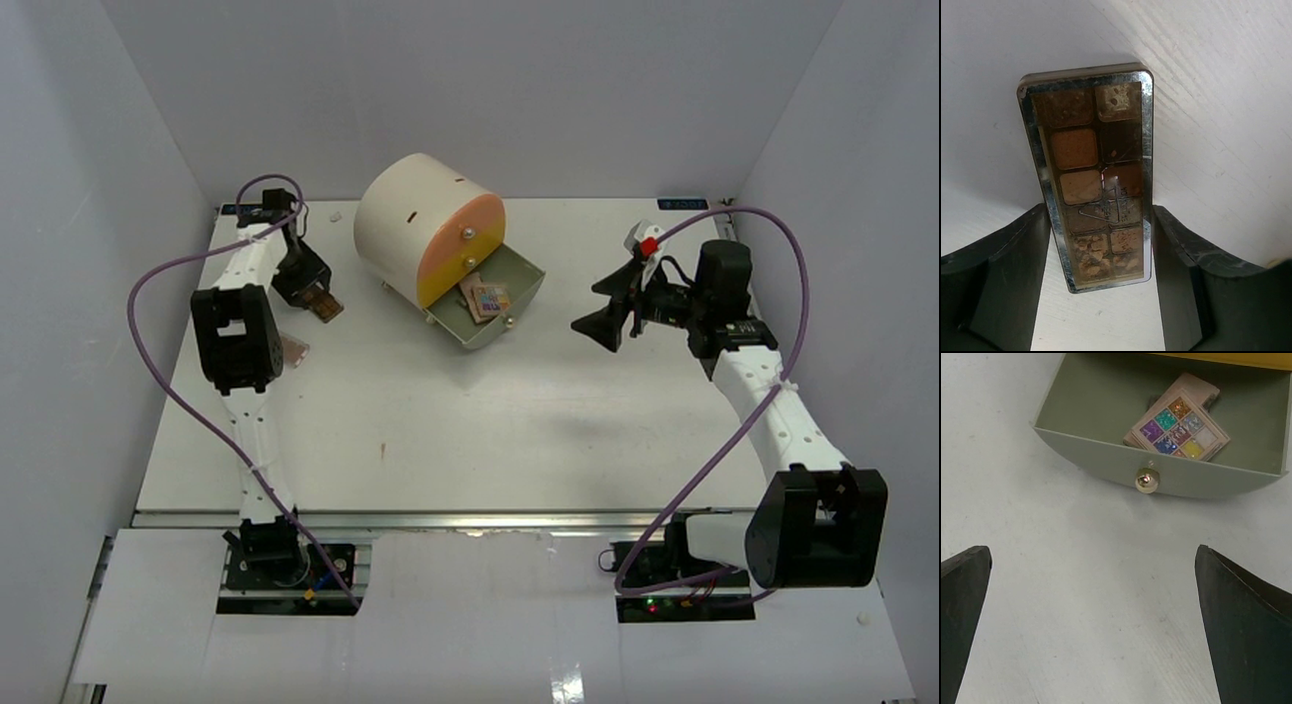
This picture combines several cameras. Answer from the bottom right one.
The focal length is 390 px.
the colourful square palette @ (x=1176, y=429) depth value:
37.3 centimetres
range to the point at (x=1070, y=504):
40.5 centimetres
depth at the point at (x=1255, y=421):
36.4 centimetres
depth to the point at (x=1179, y=639):
34.7 centimetres
